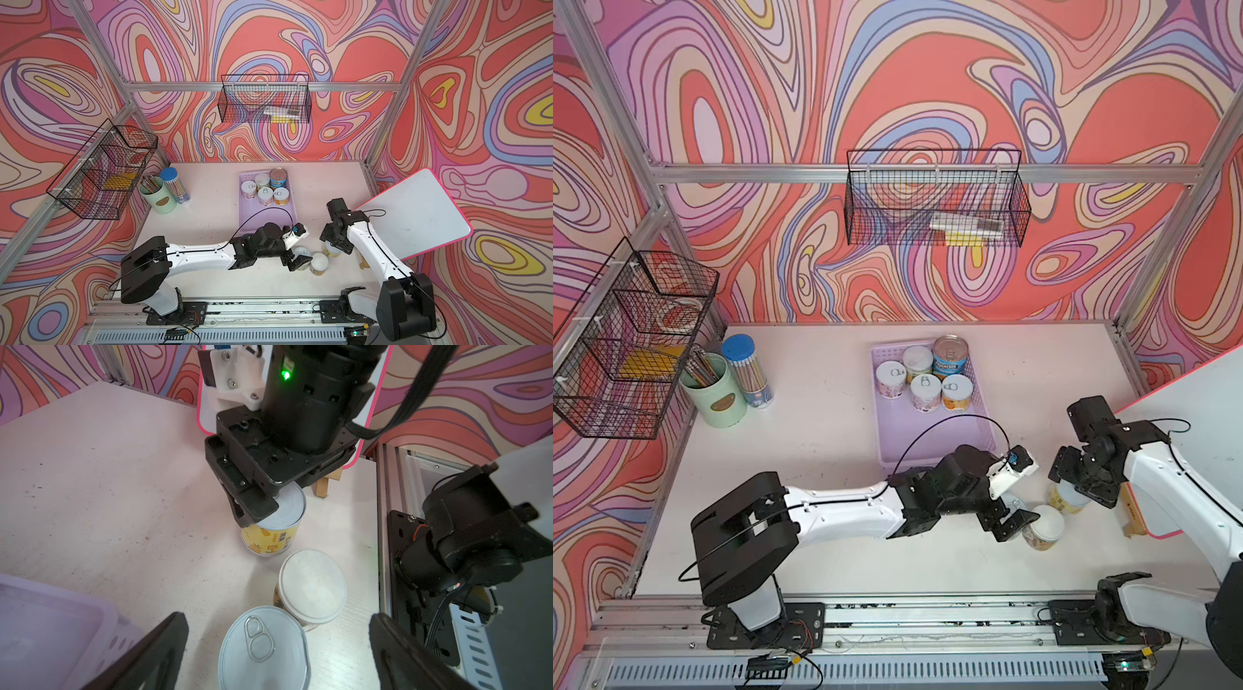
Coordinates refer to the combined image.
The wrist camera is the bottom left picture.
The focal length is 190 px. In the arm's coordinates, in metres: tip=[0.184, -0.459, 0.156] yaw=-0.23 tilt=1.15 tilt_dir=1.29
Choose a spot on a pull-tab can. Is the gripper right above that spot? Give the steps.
Pull-tab can: at (263, 653)
Spot straight below the gripper: (267, 646)
Gap right in the picture ≈ -0.003 m
Gap up in the picture ≈ -0.004 m
Picture right, in the arm's axes = (cos(yaw), sin(yaw)) = (cos(-0.23), sin(-0.23)) = (0.974, -0.228)
Picture up, in the arm's axes = (-sin(yaw), cos(yaw)) = (0.228, 0.974)
Move = gap right · picture right + gap up · picture up = -0.003 · (0.974, -0.228) + (-0.004) · (0.228, 0.974) = (-0.004, -0.003) m
Goal = tip + move = (0.184, -0.459) + (-0.004, -0.003) = (0.180, -0.462) m
Length of the move = √((-0.004)² + (-0.003)²) = 0.005 m
Lined up (within 0.02 m)? 0.005 < 0.02, so yes
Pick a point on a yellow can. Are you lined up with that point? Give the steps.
Yellow can: at (271, 539)
Spot straight below the gripper: (267, 646)
Gap right in the picture ≈ 0.002 m
Gap up in the picture ≈ 0.090 m
Picture right, in the arm's axes = (cos(yaw), sin(yaw)) = (cos(-0.23), sin(-0.23)) = (0.974, -0.228)
Picture up, in the arm's axes = (-sin(yaw), cos(yaw)) = (0.228, 0.974)
Move = gap right · picture right + gap up · picture up = 0.002 · (0.974, -0.228) + 0.090 · (0.228, 0.974) = (0.022, 0.087) m
Goal = tip + move = (0.184, -0.459) + (0.022, 0.087) = (0.206, -0.372) m
Length of the move = √(0.022² + 0.087²) = 0.090 m
Lined up (within 0.02 m)? 0.090 ≥ 0.02, so no
